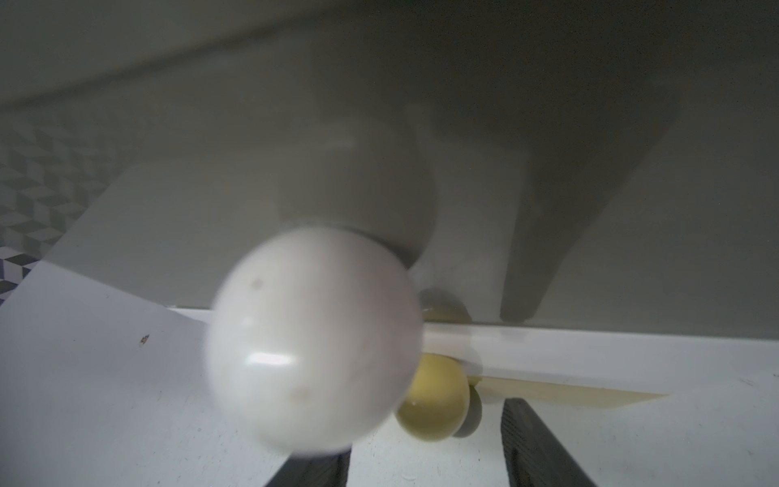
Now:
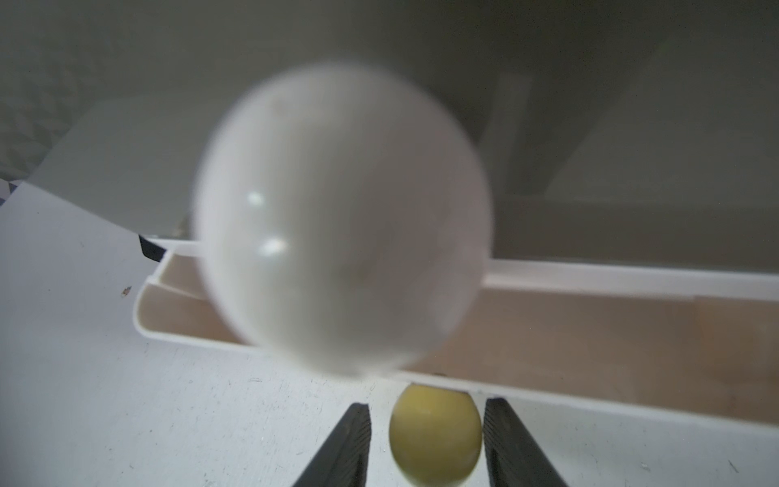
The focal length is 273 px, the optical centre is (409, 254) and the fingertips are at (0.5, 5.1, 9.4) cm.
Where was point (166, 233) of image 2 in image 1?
[185, 303]
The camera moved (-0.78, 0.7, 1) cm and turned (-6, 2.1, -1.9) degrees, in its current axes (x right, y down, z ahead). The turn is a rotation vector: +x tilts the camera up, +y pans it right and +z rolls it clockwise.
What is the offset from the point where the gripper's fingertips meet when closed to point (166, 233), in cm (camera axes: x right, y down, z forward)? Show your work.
Match in image 1: (185, 303)
Lens distortion: small, but non-square pixels can throw off triangulation
Estimated depth: about 7.5 cm
Right of the camera = (x - centre x) * depth / focal length = (166 - 409) * 7.5 / 273 = -6.7 cm
Down from the camera = (y - centre y) * depth / focal length = (233 - 254) * 7.5 / 273 = -0.6 cm
From the fingertips = (right, down, depth) - fingertips = (-6.7, -0.6, 7.5) - (0.5, 5.1, 9.4) = (-7.2, -5.7, -1.9) cm
Between the fingers? no
